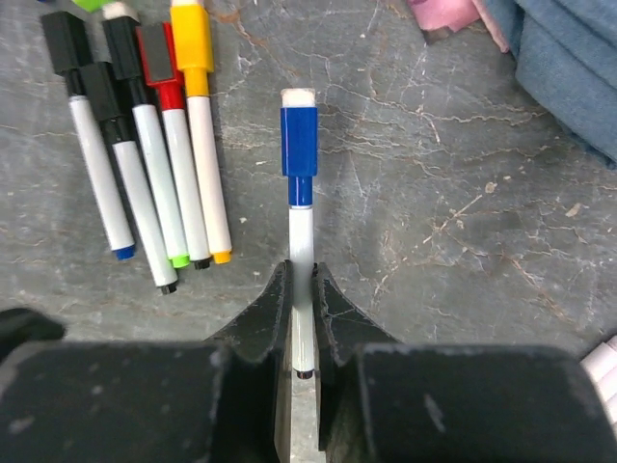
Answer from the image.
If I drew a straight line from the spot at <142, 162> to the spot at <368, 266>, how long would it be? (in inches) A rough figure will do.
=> 4
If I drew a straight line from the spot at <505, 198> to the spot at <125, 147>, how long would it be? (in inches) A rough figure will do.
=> 7
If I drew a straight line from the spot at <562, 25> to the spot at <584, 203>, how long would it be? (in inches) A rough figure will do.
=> 3
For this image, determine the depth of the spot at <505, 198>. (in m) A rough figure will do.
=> 0.16
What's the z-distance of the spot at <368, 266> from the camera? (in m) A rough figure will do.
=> 0.17
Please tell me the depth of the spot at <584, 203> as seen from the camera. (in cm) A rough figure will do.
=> 16
